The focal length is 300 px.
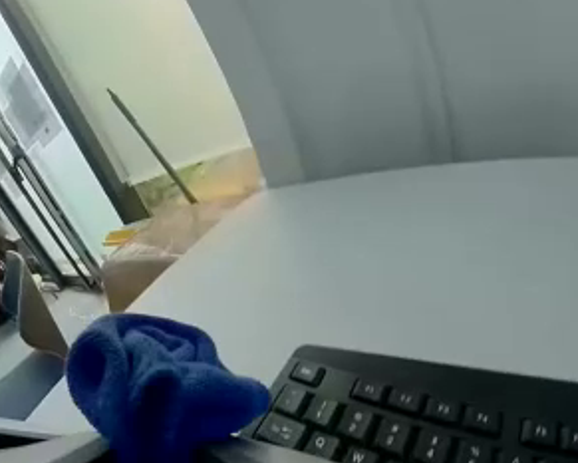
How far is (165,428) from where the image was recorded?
0.240 ft

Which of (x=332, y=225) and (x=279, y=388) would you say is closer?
(x=279, y=388)

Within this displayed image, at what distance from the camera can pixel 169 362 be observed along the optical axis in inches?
3.28

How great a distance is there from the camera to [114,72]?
1050mm

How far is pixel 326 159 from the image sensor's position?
0.657 m

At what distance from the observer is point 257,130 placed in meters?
0.647

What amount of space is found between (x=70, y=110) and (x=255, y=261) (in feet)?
4.459

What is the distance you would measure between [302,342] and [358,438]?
0.106m

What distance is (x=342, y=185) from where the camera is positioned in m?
0.514

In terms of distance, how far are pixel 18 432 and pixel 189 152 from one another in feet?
3.926

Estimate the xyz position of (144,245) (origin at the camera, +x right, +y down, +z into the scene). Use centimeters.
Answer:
(-34.8, 2.7, 67.7)

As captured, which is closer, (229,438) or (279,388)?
(229,438)

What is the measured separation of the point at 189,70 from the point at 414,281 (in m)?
1.028

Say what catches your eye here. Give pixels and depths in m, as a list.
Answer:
- cloth [145,458]: 0.068 m

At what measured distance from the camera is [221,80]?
0.975 m

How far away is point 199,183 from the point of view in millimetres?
1251

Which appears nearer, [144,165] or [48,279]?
[144,165]

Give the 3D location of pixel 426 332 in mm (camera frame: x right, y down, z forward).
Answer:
(102, 68, 220)
